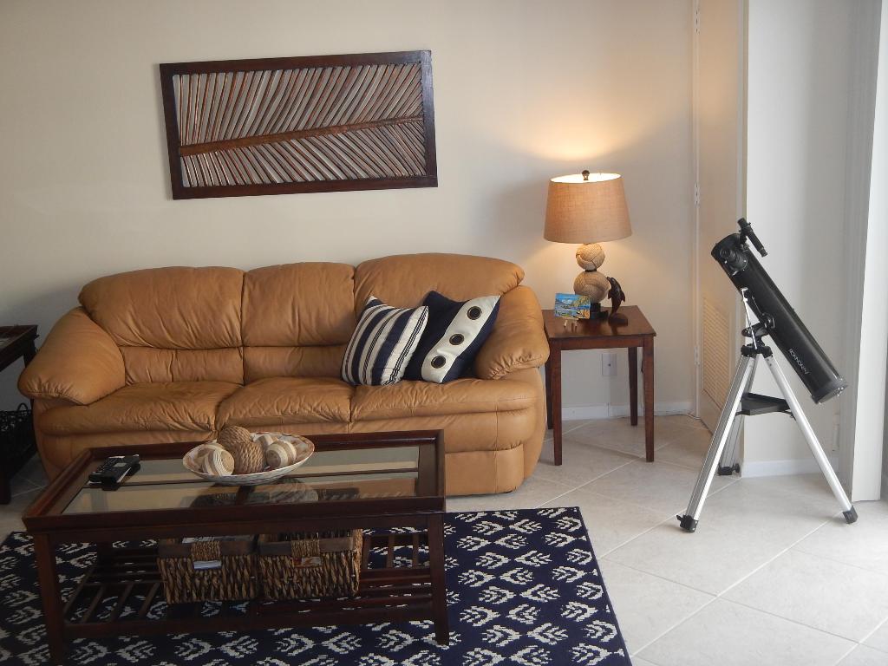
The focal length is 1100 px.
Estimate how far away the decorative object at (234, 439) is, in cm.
362.2
